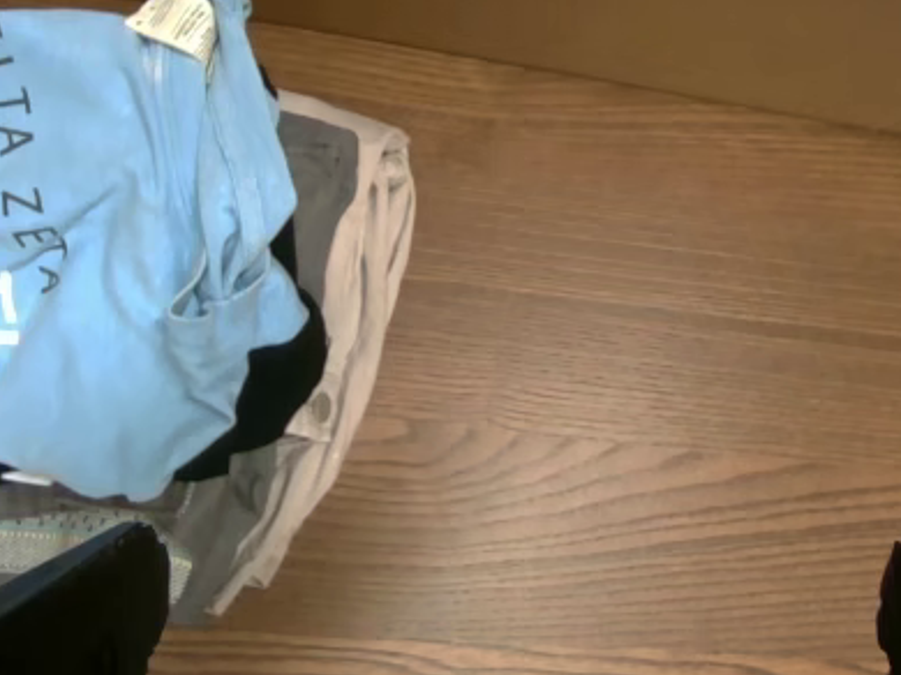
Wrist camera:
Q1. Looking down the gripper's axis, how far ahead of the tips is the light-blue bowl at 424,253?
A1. This photo doesn't show any light-blue bowl.

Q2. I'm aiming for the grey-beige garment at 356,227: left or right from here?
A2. Left.

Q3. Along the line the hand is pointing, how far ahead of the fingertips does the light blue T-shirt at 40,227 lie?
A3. About 20.4 cm.

